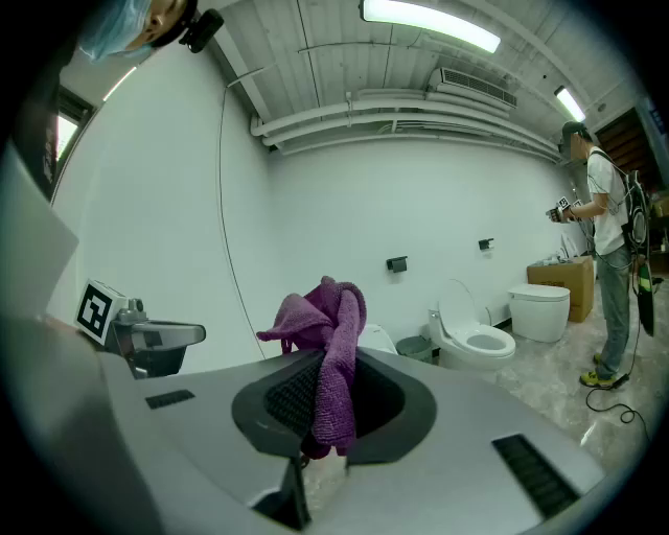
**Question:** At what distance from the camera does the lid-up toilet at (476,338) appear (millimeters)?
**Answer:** 878 millimeters.

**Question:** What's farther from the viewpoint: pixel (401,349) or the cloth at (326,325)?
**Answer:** Pixel (401,349).

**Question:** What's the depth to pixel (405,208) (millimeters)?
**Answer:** 1473 millimeters.

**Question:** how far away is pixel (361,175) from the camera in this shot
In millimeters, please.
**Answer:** 1516 millimeters.

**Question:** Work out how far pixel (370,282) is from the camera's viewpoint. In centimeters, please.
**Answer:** 147.1 centimeters.

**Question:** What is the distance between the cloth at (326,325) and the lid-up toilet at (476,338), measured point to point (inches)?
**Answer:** 54.3 inches.

